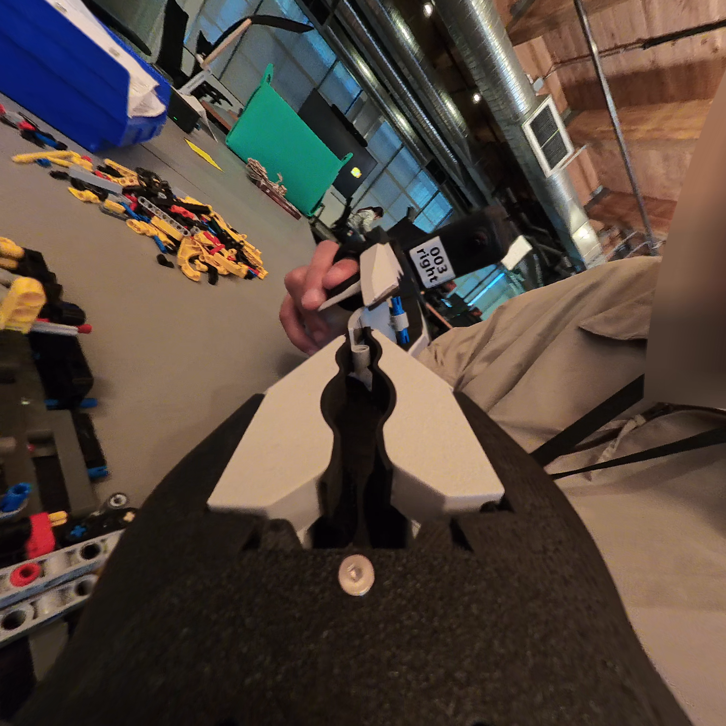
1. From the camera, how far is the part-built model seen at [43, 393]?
144 mm
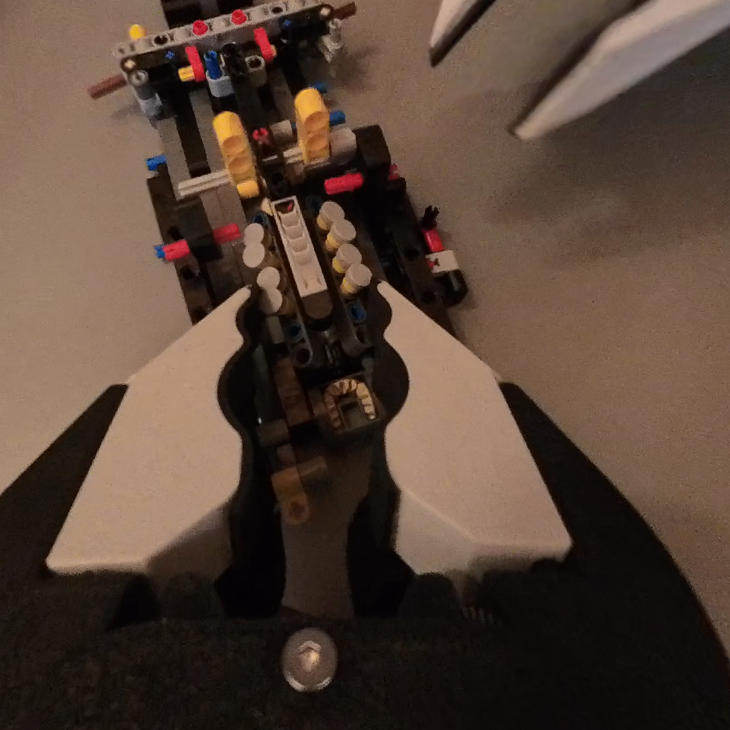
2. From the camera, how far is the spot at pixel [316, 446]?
145 mm
